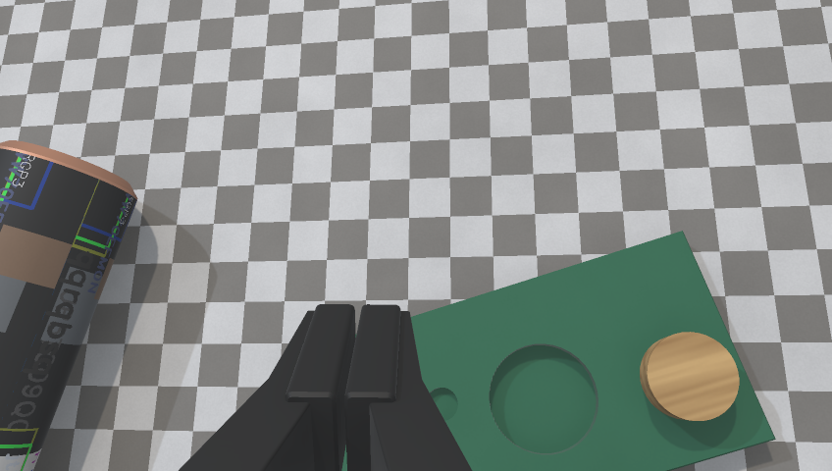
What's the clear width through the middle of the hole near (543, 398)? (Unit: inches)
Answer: 1.5 inches
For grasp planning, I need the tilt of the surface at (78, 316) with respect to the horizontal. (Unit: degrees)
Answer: 87°
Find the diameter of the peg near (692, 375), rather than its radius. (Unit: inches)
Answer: 1.1 inches
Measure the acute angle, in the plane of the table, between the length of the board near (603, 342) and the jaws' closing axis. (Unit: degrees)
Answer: 17°
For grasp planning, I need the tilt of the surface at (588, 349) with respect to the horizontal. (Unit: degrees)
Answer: 0°
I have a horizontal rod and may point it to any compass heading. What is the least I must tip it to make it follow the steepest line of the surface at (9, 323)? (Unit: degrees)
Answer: 45°
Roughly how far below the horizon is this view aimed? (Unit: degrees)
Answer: 73°
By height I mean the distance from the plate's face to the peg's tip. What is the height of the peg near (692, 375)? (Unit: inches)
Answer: 0.4 inches
